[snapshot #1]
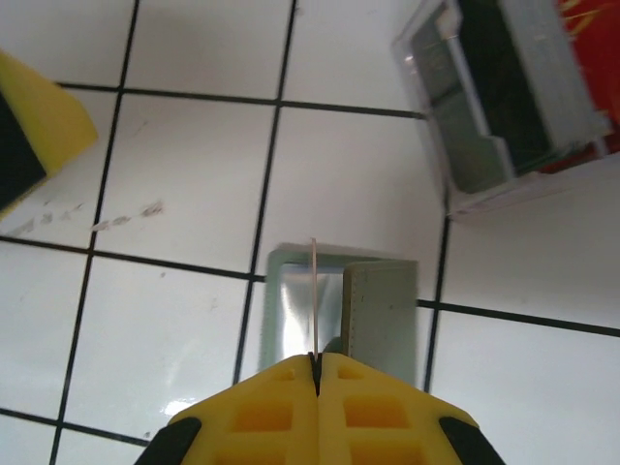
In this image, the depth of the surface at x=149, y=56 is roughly 232 millimetres.
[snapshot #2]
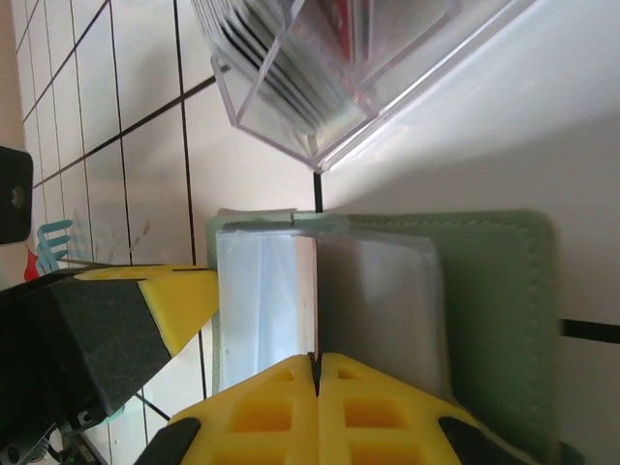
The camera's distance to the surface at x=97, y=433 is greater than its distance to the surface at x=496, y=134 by 301 millimetres.
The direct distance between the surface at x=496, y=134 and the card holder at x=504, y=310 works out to 44 millimetres.
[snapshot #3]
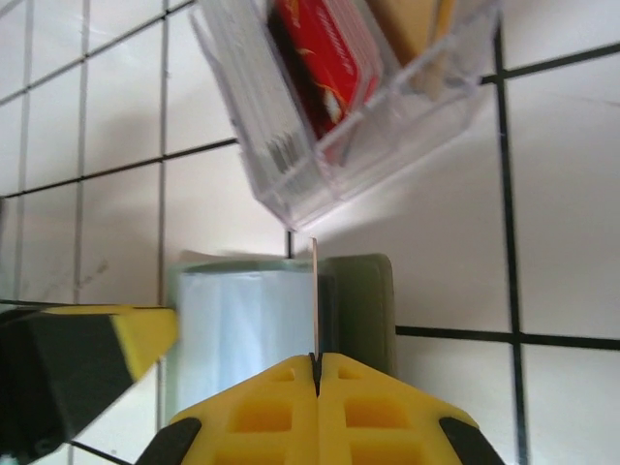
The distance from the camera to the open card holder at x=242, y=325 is 195 millimetres.
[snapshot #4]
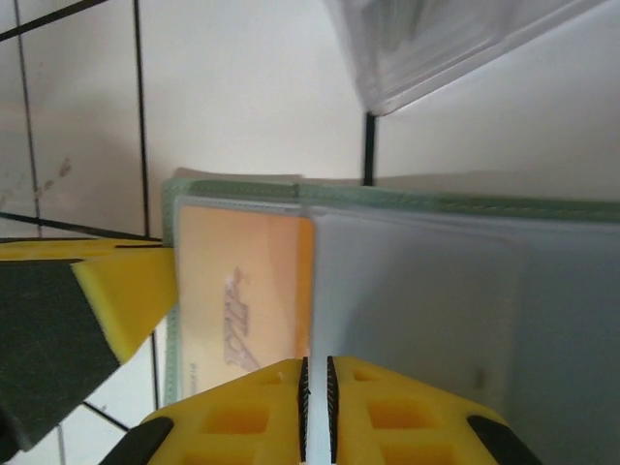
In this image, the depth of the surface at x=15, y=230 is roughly 232 millimetres.
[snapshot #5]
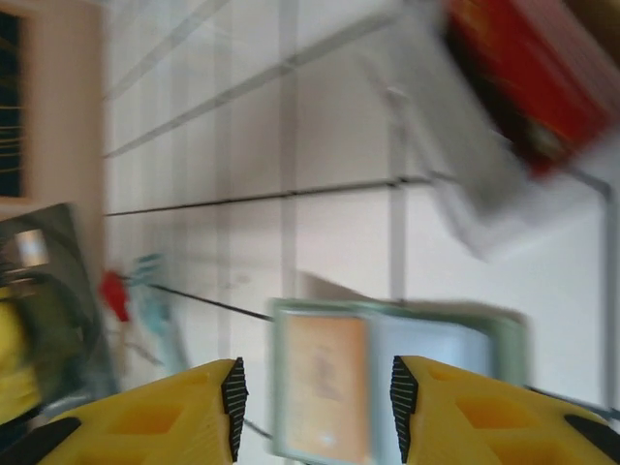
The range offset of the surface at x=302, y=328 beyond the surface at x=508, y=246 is 74 millimetres.
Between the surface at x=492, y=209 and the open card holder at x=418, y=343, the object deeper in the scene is the open card holder at x=418, y=343.
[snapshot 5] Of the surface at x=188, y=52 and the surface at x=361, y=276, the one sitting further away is the surface at x=188, y=52.
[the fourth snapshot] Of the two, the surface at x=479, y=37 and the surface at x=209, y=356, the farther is the surface at x=209, y=356.
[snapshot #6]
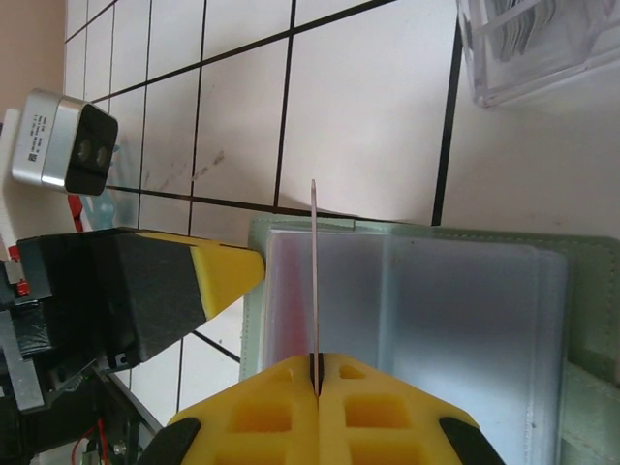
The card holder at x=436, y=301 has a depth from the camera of 149 millimetres.
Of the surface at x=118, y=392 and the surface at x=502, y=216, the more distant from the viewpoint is the surface at x=118, y=392.
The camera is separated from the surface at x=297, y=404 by 68 millimetres.
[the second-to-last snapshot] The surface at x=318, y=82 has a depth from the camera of 270 millimetres.
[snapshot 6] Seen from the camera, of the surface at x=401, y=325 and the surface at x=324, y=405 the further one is the surface at x=401, y=325.
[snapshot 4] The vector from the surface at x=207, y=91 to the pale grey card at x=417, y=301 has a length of 98 millimetres.
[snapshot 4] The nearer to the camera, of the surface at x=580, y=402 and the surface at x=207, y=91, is the surface at x=580, y=402.
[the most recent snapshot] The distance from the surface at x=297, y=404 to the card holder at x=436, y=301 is 96 millimetres.
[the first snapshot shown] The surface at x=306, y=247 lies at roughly 209 millimetres from the camera.
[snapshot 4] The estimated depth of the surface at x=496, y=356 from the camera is 92 millimetres.
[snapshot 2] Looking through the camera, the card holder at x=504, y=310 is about 92 millimetres away.
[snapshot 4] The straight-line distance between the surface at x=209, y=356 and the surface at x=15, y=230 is 175 millimetres.
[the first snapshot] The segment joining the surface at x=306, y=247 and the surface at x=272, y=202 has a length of 32 millimetres.
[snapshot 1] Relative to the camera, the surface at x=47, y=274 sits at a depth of 228 millimetres.
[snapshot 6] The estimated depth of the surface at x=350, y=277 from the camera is 174 millimetres.
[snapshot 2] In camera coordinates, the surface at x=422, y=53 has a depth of 107 millimetres.
